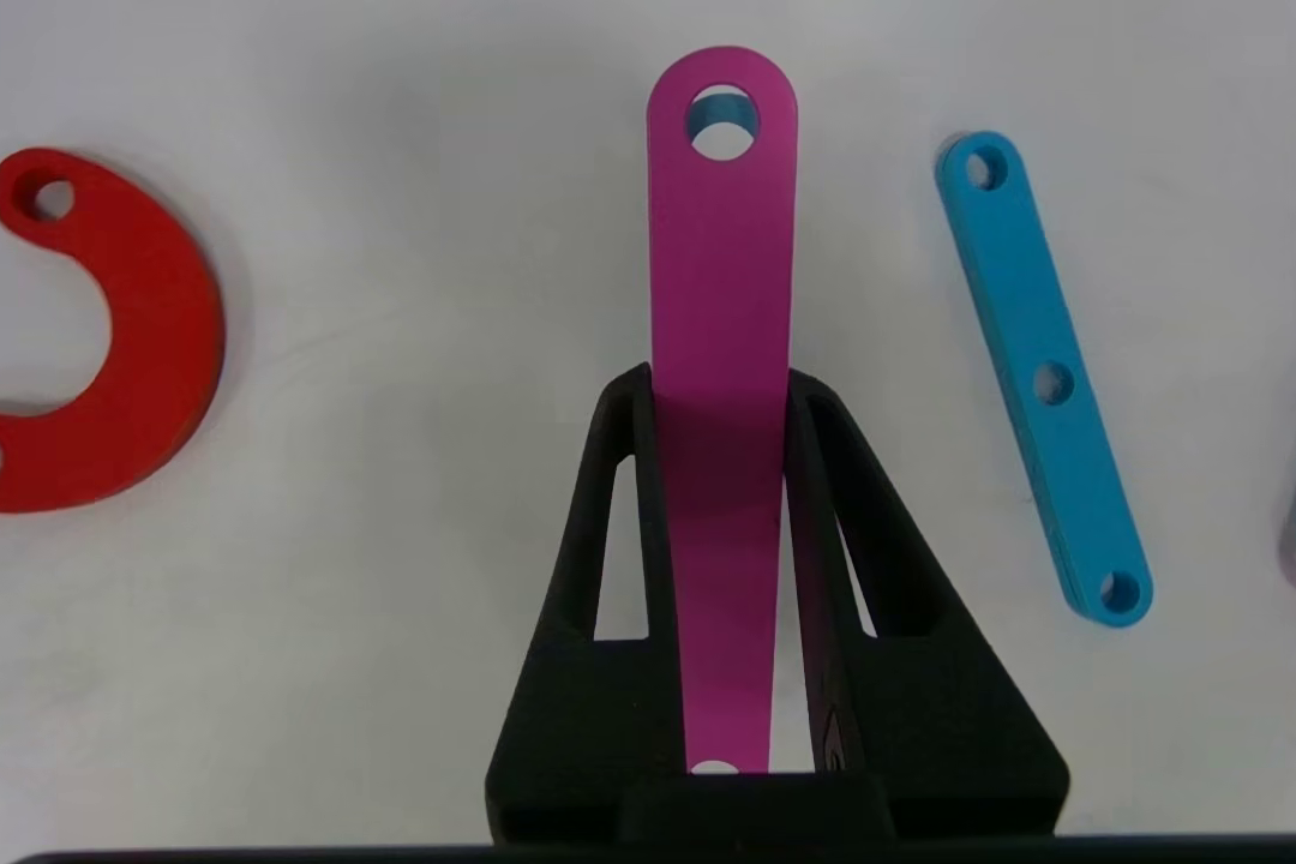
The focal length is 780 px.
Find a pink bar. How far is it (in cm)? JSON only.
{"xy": [723, 301], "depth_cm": 10.8}
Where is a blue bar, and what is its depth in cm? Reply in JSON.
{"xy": [1043, 384], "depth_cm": 17.8}
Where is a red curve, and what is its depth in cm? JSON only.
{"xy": [165, 340], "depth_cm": 15.0}
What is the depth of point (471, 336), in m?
0.162
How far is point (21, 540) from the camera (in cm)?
14.8
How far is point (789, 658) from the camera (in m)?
0.170
